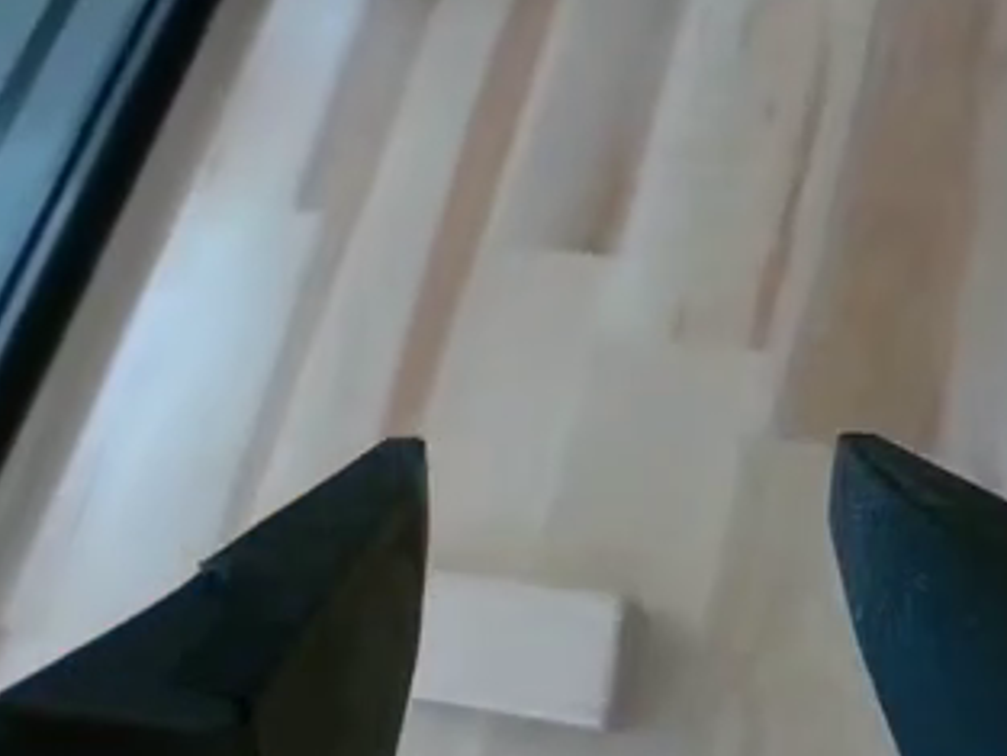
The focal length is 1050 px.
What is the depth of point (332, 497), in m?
0.089
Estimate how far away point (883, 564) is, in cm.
9.4
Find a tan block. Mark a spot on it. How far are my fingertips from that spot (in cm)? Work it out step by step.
Where the fingertips would meet: at (644, 491), depth ≈ 11.0 cm
Tan block: at (516, 654), depth ≈ 24.4 cm
Ahead = object depth - fingertip depth = 24.4 - 11.0 = 13.4 cm
Right of the fingertips ≈ -1.7 cm
Down from the fingertips ≈ 6.2 cm
Total distance = sqrt(ahead^2 + right^2 + down^2) = sqrt(13.4^2 + (-1.7)^2 + 6.2^2) = 14.9 cm
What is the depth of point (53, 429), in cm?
32.8
